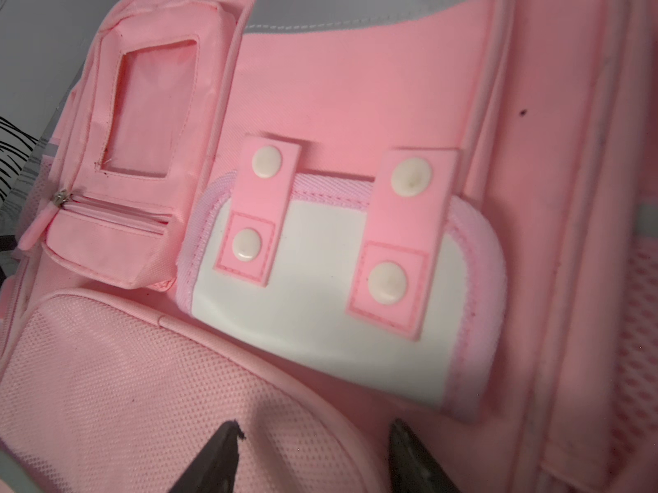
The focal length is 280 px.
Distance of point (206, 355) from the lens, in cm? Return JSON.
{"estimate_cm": 10.6}
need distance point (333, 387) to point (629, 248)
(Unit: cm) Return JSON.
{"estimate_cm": 9.1}
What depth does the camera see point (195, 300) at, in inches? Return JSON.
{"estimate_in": 4.6}
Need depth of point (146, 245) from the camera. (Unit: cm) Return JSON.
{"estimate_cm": 13.7}
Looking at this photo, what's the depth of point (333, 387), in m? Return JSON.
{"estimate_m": 0.099}
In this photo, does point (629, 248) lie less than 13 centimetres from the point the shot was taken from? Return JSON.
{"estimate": true}
